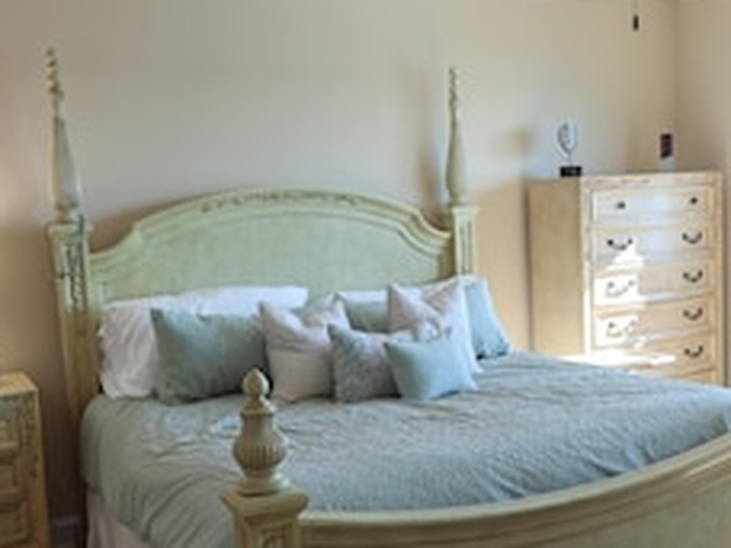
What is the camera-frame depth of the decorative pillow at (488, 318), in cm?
395.5
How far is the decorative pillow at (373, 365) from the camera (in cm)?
325.2
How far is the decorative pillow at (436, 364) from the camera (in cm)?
321.3
